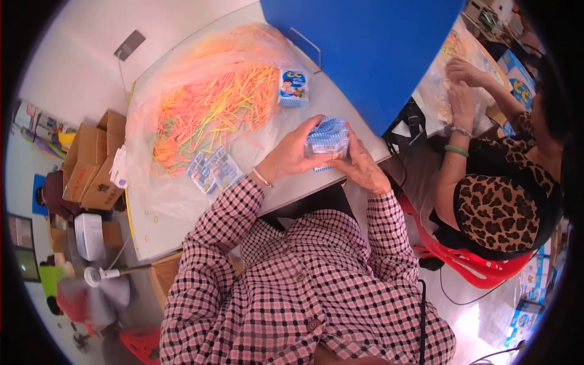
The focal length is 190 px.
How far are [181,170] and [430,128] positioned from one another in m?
0.642

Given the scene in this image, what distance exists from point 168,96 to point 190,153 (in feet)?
0.739

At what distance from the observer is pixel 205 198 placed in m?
0.396

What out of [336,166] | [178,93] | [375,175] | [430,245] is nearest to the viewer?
[375,175]

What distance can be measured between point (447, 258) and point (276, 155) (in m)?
0.725

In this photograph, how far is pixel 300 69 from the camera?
37.7 centimetres

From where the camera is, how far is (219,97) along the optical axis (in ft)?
1.465

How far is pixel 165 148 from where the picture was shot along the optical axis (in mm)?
459

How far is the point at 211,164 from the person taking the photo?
0.428 m

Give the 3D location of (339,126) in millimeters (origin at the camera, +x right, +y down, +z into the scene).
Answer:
(81, -92, 298)

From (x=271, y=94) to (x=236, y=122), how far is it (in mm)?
108

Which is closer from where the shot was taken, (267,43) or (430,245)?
(267,43)

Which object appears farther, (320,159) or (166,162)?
(166,162)

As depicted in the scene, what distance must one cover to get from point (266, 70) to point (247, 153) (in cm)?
21.8

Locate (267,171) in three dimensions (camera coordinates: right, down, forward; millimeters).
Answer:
(-40, -18, 313)

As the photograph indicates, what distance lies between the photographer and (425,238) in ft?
2.010

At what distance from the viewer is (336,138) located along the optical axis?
301 mm

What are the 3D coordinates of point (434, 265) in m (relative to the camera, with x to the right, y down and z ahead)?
(0.784, 0.461, 0.716)

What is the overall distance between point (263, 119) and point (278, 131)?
4.8cm

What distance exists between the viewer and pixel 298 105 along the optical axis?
40.5 centimetres

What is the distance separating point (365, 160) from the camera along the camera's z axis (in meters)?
0.314

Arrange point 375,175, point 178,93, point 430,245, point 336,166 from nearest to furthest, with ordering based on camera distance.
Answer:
point 375,175 < point 336,166 < point 178,93 < point 430,245
